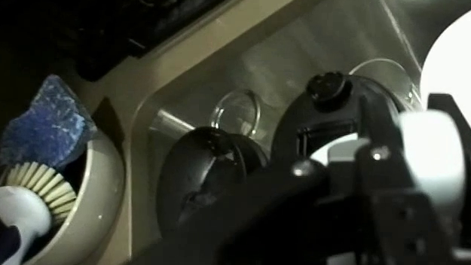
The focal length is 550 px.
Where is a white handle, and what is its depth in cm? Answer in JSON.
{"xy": [432, 157], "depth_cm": 13.4}
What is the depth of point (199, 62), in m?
0.485
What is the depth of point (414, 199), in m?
0.103
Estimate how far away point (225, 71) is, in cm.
50.0
